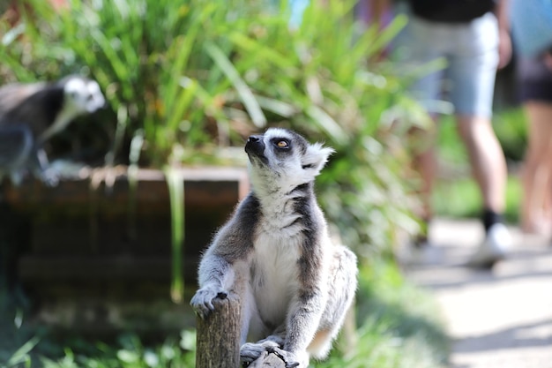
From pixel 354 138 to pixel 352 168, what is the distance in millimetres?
188

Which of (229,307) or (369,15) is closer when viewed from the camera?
(229,307)

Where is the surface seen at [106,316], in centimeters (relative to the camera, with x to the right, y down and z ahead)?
(-89, 70, 407)

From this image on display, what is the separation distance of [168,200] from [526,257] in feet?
12.5

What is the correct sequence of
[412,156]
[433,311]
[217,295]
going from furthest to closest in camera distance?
[412,156] > [433,311] > [217,295]

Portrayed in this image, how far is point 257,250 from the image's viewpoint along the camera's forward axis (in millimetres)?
2352

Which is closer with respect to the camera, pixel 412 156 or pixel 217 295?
pixel 217 295

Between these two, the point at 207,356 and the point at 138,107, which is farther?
the point at 138,107

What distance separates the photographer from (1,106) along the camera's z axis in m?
4.09

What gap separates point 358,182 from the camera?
4.90m

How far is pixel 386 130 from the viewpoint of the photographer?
5.26 metres

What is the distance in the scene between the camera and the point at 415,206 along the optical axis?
18.1 feet

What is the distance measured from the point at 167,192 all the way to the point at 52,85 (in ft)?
3.25

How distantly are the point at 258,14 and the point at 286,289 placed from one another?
2.90 meters

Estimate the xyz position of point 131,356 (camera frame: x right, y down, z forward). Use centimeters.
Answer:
(-65, 78, 349)

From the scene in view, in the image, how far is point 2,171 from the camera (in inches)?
154

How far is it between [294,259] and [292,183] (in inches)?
9.2

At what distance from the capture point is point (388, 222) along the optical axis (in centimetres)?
509

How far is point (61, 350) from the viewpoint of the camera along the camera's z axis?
12.3 ft

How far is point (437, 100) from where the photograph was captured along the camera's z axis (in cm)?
623

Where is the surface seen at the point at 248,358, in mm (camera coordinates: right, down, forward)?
(-77, 487, 2152)

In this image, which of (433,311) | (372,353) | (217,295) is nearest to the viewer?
(217,295)

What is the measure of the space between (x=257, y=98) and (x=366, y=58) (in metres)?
1.25
